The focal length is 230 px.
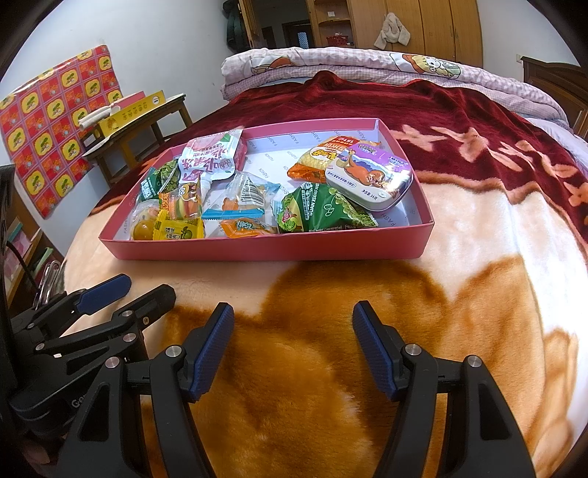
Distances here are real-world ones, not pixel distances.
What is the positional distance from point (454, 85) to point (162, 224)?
1.133 metres

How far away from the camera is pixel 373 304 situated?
0.120 meters

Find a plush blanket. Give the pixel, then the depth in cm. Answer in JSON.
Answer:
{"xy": [422, 110], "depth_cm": 37.2}

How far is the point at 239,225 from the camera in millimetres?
132

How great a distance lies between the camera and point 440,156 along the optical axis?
0.212 m

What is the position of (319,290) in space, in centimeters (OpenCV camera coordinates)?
(1.5, 2.6, 13.2)

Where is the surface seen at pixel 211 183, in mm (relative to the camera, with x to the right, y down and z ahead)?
(-85, -65, 215)

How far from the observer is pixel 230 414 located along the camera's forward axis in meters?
0.090

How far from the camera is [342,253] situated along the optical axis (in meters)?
0.134

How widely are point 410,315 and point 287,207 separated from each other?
3.80 inches

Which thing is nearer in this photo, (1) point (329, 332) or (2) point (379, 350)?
(2) point (379, 350)

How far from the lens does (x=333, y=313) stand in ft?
0.399

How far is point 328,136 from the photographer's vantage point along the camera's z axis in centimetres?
23.8

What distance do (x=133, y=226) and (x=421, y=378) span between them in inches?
9.03

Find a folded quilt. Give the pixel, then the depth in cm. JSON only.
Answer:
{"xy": [330, 64], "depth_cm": 71.4}

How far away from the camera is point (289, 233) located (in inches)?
5.08

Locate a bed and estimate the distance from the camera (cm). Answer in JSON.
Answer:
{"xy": [477, 228], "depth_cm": 13.6}

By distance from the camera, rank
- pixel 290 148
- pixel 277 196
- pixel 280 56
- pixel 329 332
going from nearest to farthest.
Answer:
pixel 329 332
pixel 277 196
pixel 290 148
pixel 280 56

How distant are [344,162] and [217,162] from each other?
0.428 feet

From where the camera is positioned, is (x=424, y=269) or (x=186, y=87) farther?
(x=186, y=87)
